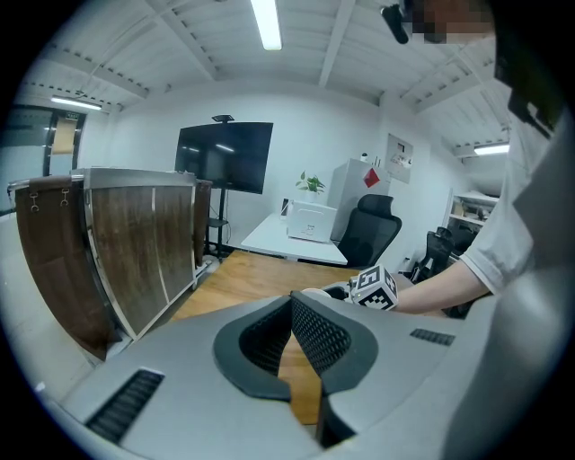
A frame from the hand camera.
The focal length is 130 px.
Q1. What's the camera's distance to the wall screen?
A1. 123 cm.

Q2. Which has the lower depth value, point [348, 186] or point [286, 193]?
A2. Point [348, 186].

